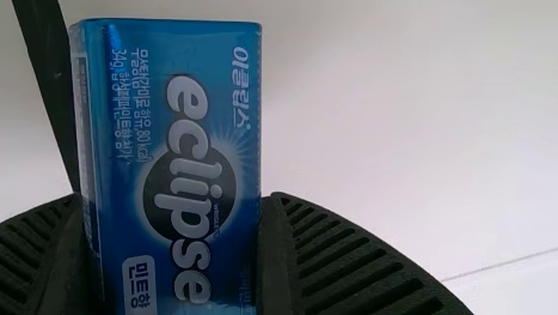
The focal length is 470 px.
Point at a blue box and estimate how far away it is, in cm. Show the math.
Location: (166, 89)
Edge pixels: (84, 200), (258, 200)
Span in pixels = 258 - 84 = 174 px
Actual span ≈ 3.7 cm
Distance from the camera = focal length × actual span / span in pixels = 470 × 3.7 / 174 = 10.0 cm
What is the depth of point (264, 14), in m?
0.195
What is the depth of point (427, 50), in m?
0.202
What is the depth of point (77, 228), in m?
0.102
